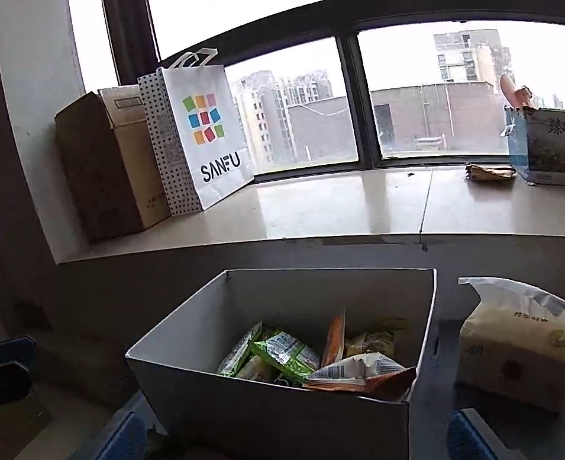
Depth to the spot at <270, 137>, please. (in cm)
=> 115.6 cm
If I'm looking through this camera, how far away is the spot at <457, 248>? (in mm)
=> 446 mm
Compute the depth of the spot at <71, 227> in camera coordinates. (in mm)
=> 930 mm
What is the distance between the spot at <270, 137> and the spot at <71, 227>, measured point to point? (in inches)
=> 26.2 in
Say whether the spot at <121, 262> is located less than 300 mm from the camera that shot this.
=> no
